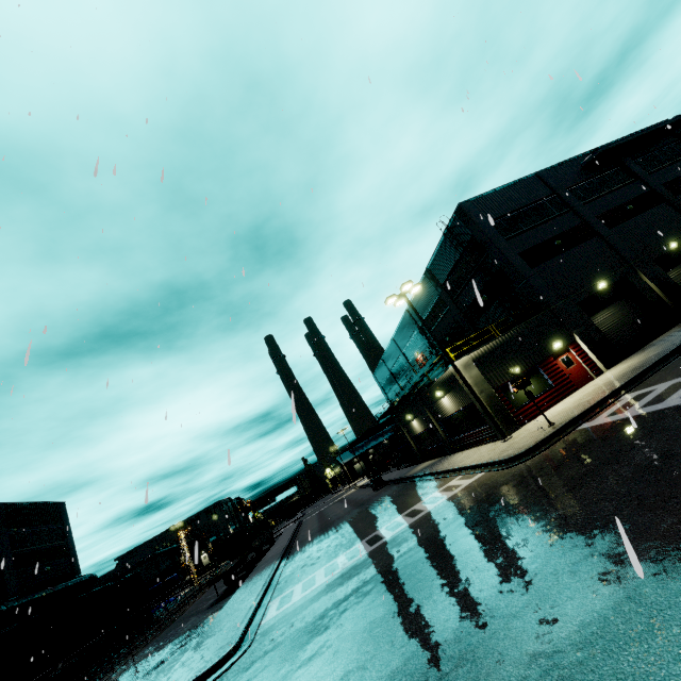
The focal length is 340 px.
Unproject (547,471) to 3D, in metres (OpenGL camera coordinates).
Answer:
(6.21, -3.94, -10.22)

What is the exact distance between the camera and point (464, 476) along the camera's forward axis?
16.7m

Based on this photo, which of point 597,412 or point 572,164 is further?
point 572,164

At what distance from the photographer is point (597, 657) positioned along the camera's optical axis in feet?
11.9

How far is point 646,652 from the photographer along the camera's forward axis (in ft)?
11.0

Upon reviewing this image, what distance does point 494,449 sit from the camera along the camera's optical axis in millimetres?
17188

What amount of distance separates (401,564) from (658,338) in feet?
73.4

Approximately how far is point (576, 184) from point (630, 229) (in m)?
5.37

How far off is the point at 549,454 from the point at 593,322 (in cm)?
1477

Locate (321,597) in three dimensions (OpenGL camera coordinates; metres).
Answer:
(-0.61, -8.43, -11.17)

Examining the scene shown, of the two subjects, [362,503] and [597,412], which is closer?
[597,412]

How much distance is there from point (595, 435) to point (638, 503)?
19.2 ft

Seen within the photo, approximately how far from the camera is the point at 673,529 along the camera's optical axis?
4805 millimetres

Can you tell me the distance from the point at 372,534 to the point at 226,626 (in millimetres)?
6976

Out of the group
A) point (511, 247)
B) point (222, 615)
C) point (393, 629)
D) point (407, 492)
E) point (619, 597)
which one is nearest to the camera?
point (619, 597)

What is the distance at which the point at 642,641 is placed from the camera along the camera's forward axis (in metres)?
3.50

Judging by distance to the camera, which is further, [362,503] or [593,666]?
[362,503]

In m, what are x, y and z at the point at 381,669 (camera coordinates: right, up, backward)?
(0.67, -5.40, -5.58)

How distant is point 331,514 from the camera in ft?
129

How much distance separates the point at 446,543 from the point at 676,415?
22.2ft

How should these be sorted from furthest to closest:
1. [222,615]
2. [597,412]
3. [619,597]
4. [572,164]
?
[572,164], [222,615], [597,412], [619,597]

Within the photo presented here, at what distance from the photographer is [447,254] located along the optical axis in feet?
96.6

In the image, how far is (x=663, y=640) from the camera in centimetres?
339
